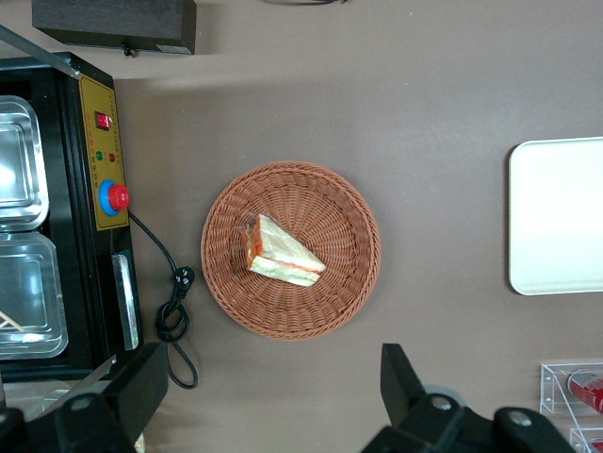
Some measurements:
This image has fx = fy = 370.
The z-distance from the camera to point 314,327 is 0.618 m.
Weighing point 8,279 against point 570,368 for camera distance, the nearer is point 8,279.
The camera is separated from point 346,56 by 0.611 m.
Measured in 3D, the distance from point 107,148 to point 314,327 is 0.441 m.
